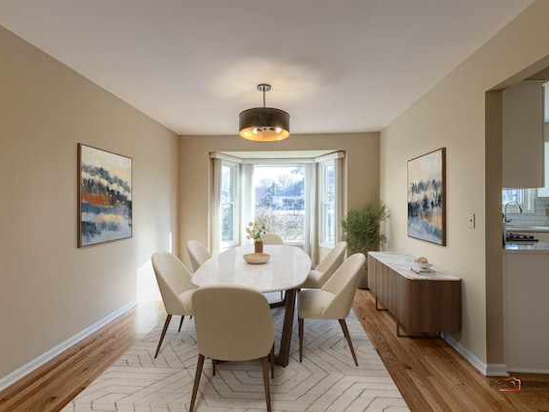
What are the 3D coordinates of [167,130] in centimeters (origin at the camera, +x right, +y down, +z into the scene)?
(-176, -124, 492)

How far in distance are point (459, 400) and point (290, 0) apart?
2.84 metres

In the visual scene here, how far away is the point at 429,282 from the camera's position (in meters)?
2.67

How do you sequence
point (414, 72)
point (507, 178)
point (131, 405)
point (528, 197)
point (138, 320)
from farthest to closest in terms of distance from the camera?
point (528, 197) → point (138, 320) → point (414, 72) → point (507, 178) → point (131, 405)

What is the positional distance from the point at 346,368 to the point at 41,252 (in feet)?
8.77

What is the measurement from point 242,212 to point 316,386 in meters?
4.28

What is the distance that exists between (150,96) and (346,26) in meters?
2.38

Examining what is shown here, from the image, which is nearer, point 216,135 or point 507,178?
point 507,178

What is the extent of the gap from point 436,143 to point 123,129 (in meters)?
3.58

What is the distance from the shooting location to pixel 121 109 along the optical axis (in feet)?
11.8

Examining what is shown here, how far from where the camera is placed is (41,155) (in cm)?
247

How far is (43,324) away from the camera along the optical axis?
248 centimetres

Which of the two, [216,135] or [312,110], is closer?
[312,110]

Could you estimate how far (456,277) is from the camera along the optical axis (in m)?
2.68

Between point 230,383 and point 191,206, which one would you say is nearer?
point 230,383

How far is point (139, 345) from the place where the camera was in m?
2.80

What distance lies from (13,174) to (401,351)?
3493mm

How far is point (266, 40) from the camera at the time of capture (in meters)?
2.27

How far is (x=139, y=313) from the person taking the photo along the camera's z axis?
12.1ft

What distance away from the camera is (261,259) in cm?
293

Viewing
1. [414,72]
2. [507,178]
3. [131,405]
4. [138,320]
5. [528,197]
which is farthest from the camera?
[528,197]

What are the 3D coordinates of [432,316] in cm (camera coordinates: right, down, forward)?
(141, 99, 266)

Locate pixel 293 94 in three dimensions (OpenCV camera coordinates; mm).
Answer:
(217, -1256, 3356)
